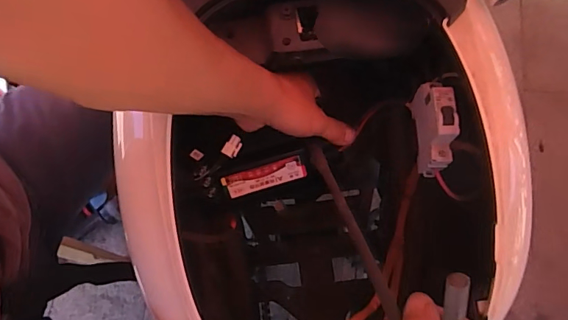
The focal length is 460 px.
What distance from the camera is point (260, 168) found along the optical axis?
17.99 inches

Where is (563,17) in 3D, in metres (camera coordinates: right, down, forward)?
(0.691, -0.352, 1.128)

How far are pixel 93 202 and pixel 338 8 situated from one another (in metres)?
0.77

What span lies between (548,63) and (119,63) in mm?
1147

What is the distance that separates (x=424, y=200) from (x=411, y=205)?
0.054 feet

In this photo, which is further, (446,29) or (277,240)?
(277,240)

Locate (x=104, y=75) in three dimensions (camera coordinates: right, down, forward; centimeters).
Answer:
(-9.6, -4.5, 24.5)

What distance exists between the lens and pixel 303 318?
0.68 m

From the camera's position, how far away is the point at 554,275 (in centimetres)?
93.7

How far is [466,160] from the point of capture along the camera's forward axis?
499 millimetres

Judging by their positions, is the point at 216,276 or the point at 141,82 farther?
the point at 216,276

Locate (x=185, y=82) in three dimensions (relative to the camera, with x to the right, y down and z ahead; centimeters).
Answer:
(-6.1, -4.8, 28.3)

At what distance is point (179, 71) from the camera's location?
0.27 meters

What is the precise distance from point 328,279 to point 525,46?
83.0 cm

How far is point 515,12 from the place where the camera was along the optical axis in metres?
1.15

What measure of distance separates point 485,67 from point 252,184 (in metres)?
0.24

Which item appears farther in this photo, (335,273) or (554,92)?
(554,92)

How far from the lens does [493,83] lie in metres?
0.38

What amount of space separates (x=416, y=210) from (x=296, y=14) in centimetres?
28.7

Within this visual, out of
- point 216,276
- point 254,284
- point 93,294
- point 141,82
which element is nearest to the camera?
point 141,82

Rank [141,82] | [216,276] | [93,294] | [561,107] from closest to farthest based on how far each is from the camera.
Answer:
[141,82]
[216,276]
[93,294]
[561,107]

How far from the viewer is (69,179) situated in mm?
551

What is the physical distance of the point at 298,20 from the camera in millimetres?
399
